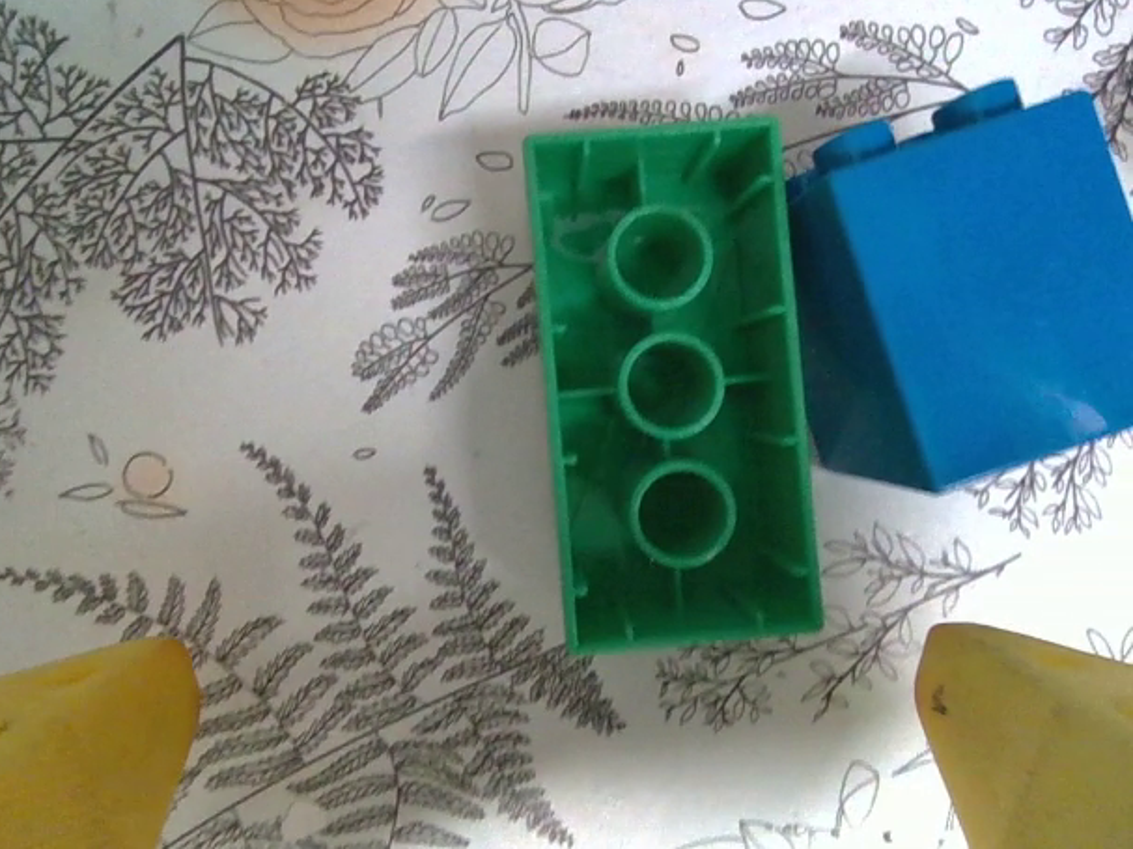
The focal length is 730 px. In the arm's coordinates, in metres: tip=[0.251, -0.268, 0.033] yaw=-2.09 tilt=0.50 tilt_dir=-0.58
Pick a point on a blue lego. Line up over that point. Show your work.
Blue lego: pixel (965, 250)
Where the gripper would land: (551, 632)
Gap right in the picture ≈ 0.048 m
Gap up in the picture ≈ 0.051 m
Picture right, in the arm's axes = (cos(yaw), sin(yaw)) = (cos(-2.09), sin(-2.09)) = (-0.496, -0.868)
Picture up, in the arm's axes = (-sin(yaw), cos(yaw)) = (0.868, -0.496)
Move = gap right × picture right + gap up × picture up = 0.048 × (-0.496, -0.868) + 0.051 × (0.868, -0.496) = (0.020, -0.067) m
Goal = tip + move = (0.251, -0.268) + (0.020, -0.067) = (0.271, -0.335) m
Distance to move = √(0.020² + (-0.067)²) = 0.070 m
Lined up before moving (within 0.02 m)? 0.070 ≥ 0.02, so no
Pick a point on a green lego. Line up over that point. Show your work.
Green lego: pixel (691, 486)
Where the gripper would land: (551, 632)
Gap right in the picture ≈ 0.018 m
Gap up in the picture ≈ 0.023 m
Picture right, in the arm's axes = (cos(yaw), sin(yaw)) = (cos(-2.09), sin(-2.09)) = (-0.496, -0.868)
Picture up, in the arm's axes = (-sin(yaw), cos(yaw)) = (0.868, -0.496)
Move = gap right × picture right + gap up × picture up = 0.018 × (-0.496, -0.868) + 0.023 × (0.868, -0.496) = (0.011, -0.027) m
Goal = tip + move = (0.251, -0.268) + (0.011, -0.027) = (0.262, -0.295) m
Distance to move = √(0.011² + (-0.027)²) = 0.029 m
Lined up before moving (within 0.02 m)? 0.029 ≥ 0.02, so no
